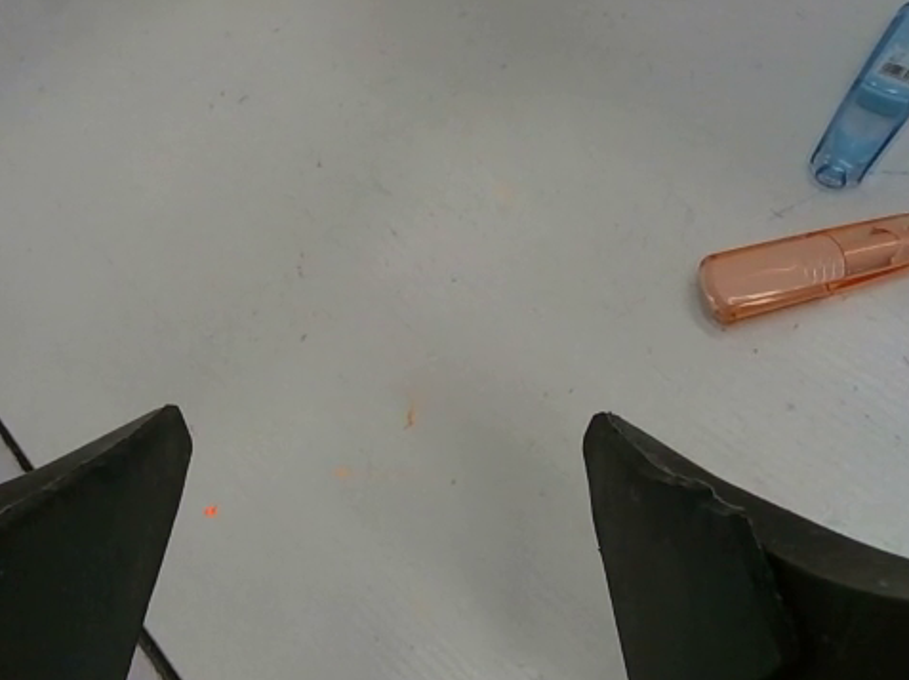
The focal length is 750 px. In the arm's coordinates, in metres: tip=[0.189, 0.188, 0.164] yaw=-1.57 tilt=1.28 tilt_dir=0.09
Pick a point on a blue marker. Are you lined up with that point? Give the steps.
Blue marker: at (896, 69)
Going straight down, the gripper lands at: (514, 530)
Offset right in the image ~ 0.158 m
Offset up in the image ~ 0.165 m
Image right, in the arm's axes = (cos(yaw), sin(yaw)) = (cos(-1.57), sin(-1.57)) = (0.001, -1.000)
Image up, in the arm's axes = (-sin(yaw), cos(yaw)) = (1.000, 0.001)
Move = offset right * image right + offset up * image up = 0.158 * (0.001, -1.000) + 0.165 * (1.000, 0.001) = (0.165, -0.158) m
New position = tip + move = (0.189, 0.188) + (0.165, -0.158) = (0.354, 0.030) m
Distance to move = sqrt(0.165**2 + (-0.158)**2) = 0.228 m
Lined up (within 0.02 m)? 0.228 >= 0.02, so no
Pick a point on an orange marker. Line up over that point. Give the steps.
Orange marker: at (820, 269)
Going straight down, the gripper lands at: (514, 530)
Offset right in the image ~ 0.118 m
Offset up in the image ~ 0.086 m
Image right, in the arm's axes = (cos(yaw), sin(yaw)) = (cos(-1.57), sin(-1.57)) = (0.001, -1.000)
Image up, in the arm's axes = (-sin(yaw), cos(yaw)) = (1.000, 0.001)
Move = offset right * image right + offset up * image up = 0.118 * (0.001, -1.000) + 0.086 * (1.000, 0.001) = (0.086, -0.118) m
New position = tip + move = (0.189, 0.188) + (0.086, -0.118) = (0.275, 0.070) m
Distance to move = sqrt(0.086**2 + (-0.118)**2) = 0.146 m
Lined up before the move (within 0.02 m)? 0.146 >= 0.02, so no
